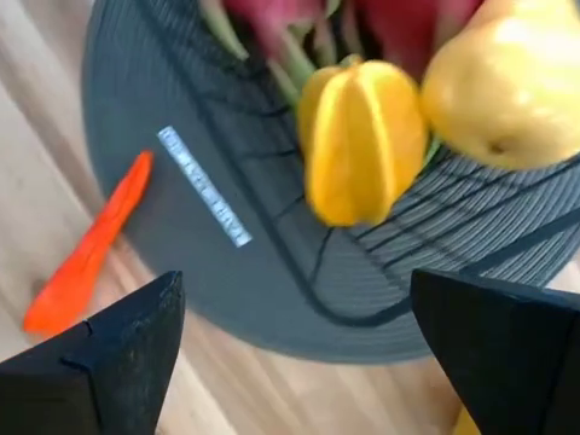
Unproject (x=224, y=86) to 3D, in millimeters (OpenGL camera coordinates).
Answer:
(-46, 92, -270)

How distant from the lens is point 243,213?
0.276 meters

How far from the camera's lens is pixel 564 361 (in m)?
0.061

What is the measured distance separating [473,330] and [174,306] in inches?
2.64

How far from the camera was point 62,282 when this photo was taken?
25.1 centimetres

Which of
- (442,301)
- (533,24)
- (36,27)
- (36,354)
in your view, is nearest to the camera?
(36,354)

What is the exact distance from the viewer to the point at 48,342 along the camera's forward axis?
0.212 ft

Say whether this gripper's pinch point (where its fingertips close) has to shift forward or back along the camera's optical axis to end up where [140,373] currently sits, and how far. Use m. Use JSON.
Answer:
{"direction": "back", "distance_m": 0.034}

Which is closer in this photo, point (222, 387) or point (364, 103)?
point (364, 103)

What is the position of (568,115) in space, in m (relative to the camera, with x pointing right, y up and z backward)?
(0.117, 0.043, -0.171)

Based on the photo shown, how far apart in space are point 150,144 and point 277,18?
4.79 inches

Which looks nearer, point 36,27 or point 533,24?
point 533,24

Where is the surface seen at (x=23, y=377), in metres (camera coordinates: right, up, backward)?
(-0.032, -0.019, -0.045)

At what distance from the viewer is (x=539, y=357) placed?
2.58 inches

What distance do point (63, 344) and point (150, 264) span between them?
0.735 feet

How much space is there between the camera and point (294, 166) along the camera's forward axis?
0.899ft

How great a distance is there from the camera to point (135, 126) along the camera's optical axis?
0.271m

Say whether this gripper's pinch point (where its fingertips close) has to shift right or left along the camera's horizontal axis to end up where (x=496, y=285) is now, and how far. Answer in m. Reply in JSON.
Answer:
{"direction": "right", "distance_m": 0.041}

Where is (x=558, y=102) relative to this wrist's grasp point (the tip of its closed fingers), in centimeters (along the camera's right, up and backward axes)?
(10.9, 6.7, -6.0)

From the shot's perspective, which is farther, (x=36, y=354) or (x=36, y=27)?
(x=36, y=27)

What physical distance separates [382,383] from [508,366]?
0.775 feet

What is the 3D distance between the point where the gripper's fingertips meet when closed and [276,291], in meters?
0.175

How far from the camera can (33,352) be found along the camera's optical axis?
0.062 m

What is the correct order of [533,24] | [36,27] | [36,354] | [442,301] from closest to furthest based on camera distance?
[36,354], [442,301], [533,24], [36,27]

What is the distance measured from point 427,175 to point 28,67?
294 mm

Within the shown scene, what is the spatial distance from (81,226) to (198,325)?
0.369 ft

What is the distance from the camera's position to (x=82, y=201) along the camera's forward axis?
27.4cm
